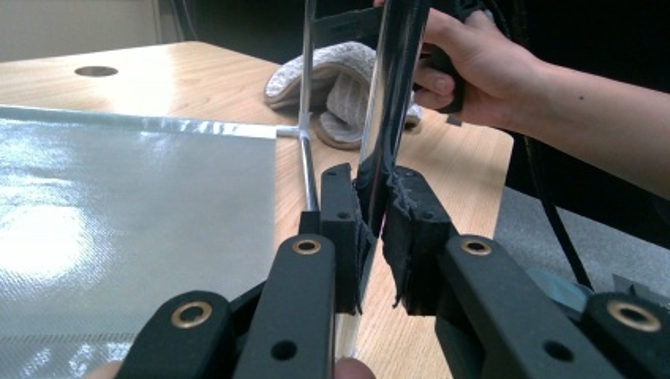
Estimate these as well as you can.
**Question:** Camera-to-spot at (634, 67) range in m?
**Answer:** 0.80m from the camera.

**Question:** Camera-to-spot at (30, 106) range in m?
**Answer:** 0.34m from the camera.

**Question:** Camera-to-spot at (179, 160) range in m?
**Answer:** 0.30m from the camera.

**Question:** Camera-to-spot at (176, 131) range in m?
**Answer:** 0.34m from the camera.

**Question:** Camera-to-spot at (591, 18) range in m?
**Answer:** 0.80m from the camera.

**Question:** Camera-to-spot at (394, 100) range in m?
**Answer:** 0.09m from the camera.

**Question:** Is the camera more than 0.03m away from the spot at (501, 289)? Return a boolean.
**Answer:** True

